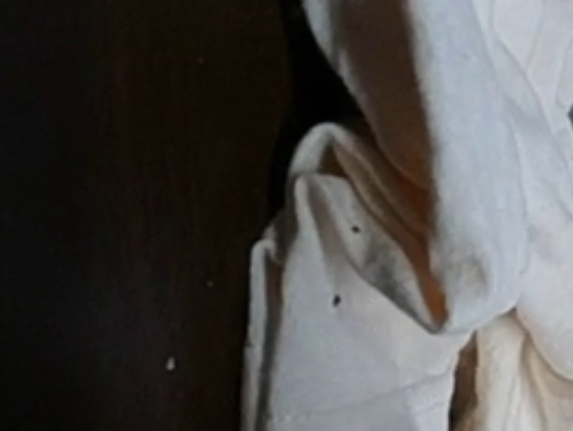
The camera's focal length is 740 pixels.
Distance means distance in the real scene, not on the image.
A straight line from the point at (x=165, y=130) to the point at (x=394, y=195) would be 1.1 in long.
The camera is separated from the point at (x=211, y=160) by 3.6 in.
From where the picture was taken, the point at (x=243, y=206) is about 3.9 in away.
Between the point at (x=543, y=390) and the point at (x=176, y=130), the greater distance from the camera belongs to the point at (x=543, y=390).
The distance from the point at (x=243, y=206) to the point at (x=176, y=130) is 0.7 in.
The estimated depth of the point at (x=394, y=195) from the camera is 3.5 in.
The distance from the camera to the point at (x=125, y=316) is 3.2 in.
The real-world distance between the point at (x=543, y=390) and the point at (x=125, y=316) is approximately 4.0 in.
